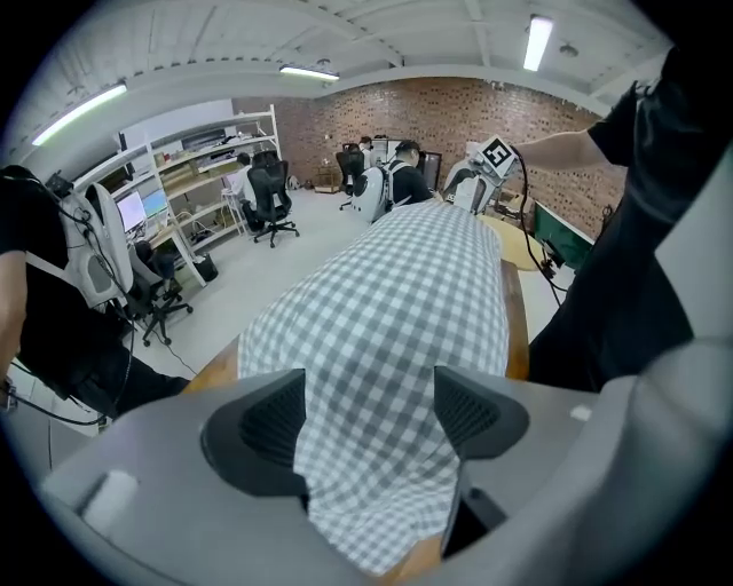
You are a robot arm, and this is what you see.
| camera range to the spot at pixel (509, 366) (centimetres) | 29 |
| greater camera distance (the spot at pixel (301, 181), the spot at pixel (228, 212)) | spot at pixel (301, 181) |
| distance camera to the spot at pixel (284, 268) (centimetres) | 162 |
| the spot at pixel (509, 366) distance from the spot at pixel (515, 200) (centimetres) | 283 |
